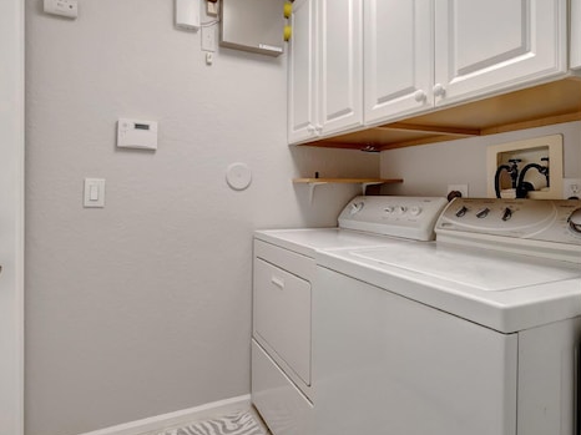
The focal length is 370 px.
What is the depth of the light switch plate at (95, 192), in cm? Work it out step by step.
Endpoints: (94, 178), (94, 208)
Physical size ≈ 13.9 cm
Apparent size = 208 - 178 = 30 px
Distance = focal length · physical size / apparent size = 370 · 13.9 / 30 = 171.4 cm
